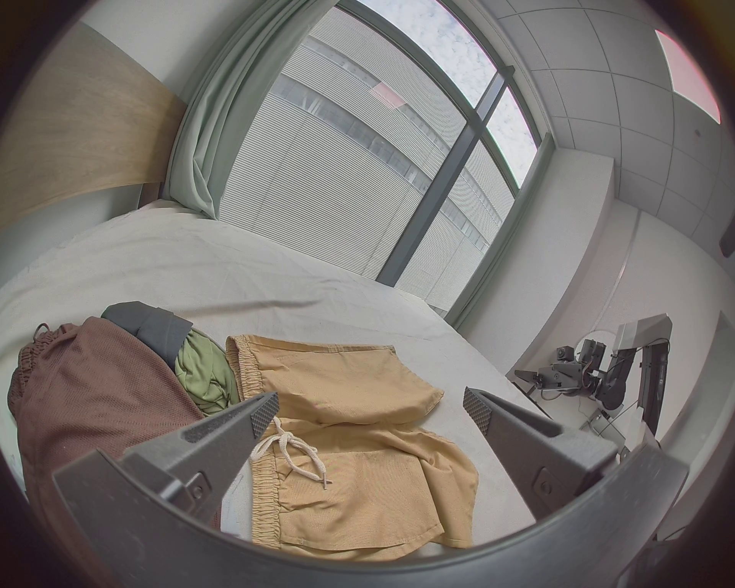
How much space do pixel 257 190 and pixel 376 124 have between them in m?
0.837

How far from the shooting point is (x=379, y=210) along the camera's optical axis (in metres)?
1.324

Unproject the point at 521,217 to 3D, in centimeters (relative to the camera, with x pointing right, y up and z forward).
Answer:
(166.7, 83.2, 171.9)

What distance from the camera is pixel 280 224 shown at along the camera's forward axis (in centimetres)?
105.8

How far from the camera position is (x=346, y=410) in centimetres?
27.8

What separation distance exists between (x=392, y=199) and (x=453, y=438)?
1391 millimetres

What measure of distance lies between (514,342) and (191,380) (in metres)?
2.223

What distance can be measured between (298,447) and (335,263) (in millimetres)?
1226

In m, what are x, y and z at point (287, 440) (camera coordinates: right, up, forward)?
(-0.102, -0.187, 0.208)

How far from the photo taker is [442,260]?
1.745m

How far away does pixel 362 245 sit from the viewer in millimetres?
1391

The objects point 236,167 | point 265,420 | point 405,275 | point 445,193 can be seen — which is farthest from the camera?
point 405,275

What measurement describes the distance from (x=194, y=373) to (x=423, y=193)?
1656 millimetres

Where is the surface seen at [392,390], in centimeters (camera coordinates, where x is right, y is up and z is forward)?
(6.1, -22.6, 43.9)

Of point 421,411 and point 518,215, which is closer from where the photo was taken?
point 421,411

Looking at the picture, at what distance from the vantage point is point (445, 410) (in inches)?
18.38

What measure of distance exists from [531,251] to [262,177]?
7.759ft

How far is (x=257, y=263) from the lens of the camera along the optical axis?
67.0 centimetres

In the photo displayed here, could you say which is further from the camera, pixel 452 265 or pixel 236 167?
pixel 452 265

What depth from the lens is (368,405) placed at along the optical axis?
317mm

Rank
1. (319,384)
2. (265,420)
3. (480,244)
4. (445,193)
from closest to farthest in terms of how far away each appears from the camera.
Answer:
(265,420), (319,384), (445,193), (480,244)

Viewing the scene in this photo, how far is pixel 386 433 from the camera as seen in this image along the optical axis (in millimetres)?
300

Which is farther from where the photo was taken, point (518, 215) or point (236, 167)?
point (518, 215)
